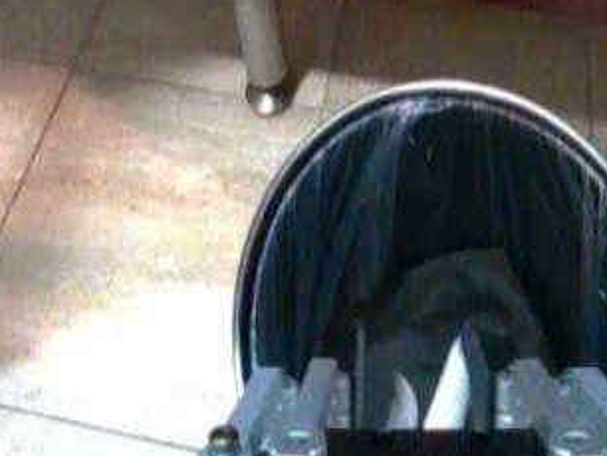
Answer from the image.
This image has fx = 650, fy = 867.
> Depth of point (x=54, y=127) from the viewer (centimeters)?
About 76.2 centimeters.
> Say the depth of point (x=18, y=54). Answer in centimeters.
About 81.3 centimeters.
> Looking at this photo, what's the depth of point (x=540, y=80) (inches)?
About 28.7 inches.
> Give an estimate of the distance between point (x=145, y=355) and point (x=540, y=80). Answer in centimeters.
About 48.6 centimeters.
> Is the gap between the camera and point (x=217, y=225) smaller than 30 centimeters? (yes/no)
No.
